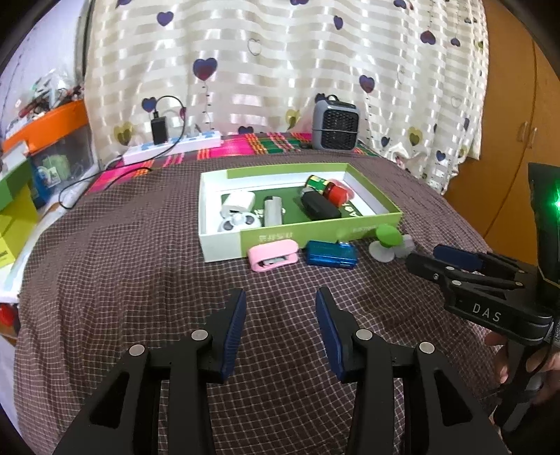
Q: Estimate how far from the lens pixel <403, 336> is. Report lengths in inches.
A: About 6.2 inches
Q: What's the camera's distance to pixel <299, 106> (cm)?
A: About 54.5 centimetres
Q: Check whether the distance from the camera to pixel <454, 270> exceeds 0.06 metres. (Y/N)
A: Y
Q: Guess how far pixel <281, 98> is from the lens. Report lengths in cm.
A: About 51.7 centimetres
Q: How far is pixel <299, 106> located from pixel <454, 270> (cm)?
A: About 59.4 centimetres
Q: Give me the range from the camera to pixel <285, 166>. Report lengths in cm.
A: About 31.8 centimetres
